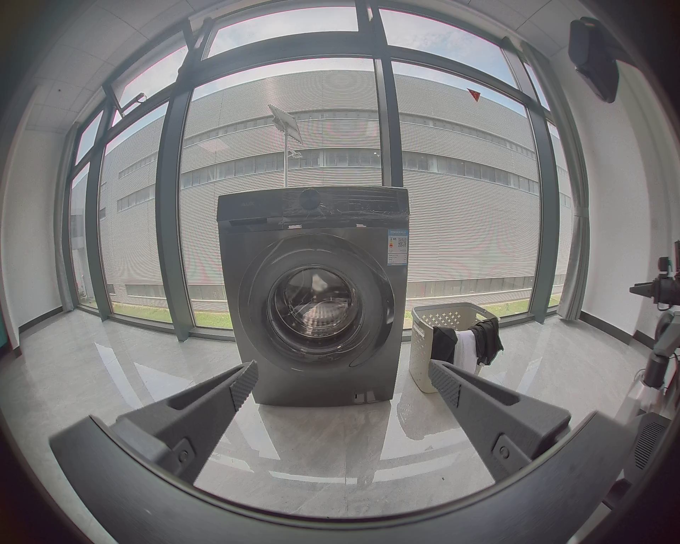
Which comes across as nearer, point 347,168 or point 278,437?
point 278,437

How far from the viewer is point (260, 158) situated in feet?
3.211

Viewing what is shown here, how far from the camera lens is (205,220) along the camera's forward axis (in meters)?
1.046

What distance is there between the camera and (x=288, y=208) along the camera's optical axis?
492 mm

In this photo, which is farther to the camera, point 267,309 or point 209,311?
point 209,311

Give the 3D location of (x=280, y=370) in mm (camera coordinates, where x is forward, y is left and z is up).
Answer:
(603, 213, -359)

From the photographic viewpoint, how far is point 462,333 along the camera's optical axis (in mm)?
608

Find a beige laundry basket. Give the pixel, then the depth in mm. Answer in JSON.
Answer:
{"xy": [444, 318], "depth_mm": 866}

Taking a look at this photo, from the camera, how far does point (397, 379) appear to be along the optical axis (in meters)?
0.817

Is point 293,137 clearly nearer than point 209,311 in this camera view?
Yes

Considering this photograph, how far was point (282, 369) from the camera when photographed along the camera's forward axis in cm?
60.2

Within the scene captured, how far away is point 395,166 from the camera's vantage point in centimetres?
84.9

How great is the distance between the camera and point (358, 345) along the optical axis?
1.975 feet

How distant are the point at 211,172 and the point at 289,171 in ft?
1.848

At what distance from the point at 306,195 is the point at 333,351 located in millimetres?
507

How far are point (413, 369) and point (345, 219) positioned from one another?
2.503ft

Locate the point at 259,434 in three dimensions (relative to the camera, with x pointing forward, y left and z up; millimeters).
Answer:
(512, 299, -609)

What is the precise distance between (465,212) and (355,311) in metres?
1.017

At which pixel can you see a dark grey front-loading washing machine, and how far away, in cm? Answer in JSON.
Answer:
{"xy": [314, 298], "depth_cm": 60.1}
